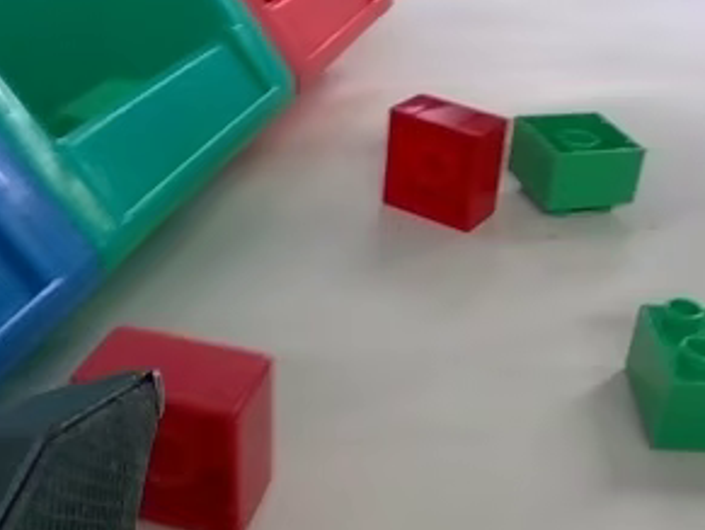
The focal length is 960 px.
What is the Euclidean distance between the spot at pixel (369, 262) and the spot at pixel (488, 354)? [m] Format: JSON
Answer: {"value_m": 0.053}
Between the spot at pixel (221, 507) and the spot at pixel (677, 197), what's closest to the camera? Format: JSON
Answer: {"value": "spot at pixel (221, 507)"}
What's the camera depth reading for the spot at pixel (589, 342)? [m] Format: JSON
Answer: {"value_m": 0.244}
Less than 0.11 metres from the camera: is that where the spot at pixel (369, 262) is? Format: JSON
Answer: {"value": false}
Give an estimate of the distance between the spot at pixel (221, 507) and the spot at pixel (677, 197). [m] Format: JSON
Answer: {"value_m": 0.211}
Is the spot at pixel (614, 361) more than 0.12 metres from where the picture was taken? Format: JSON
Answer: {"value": true}
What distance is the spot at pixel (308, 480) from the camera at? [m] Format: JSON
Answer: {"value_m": 0.195}
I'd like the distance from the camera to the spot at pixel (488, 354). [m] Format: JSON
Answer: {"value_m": 0.238}
